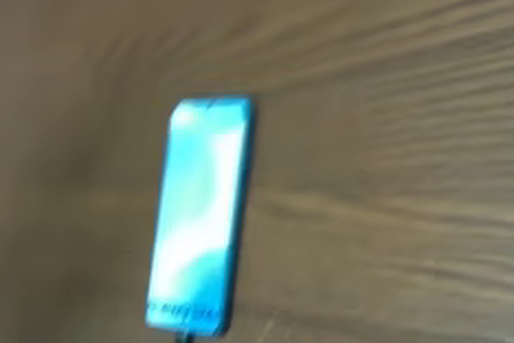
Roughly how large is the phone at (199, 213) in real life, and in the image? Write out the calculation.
Actual size ≈ 16.1 cm
Edge pixels: (185, 333), (214, 98)
Apparent size = sqrt((214 - 185)^2 + (333 - 98)^2) = 237 px
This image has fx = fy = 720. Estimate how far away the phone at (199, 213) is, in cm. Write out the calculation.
Distance = focal length * actual size / apparent size = 720 * 16.1 / 237 = 48.9 cm
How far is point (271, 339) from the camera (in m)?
0.452
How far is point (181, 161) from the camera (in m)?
0.499
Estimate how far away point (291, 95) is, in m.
0.461
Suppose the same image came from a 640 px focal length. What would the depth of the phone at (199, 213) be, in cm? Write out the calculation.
Distance = focal length * actual size / apparent size = 640 * 16.1 / 237 = 43.5 cm
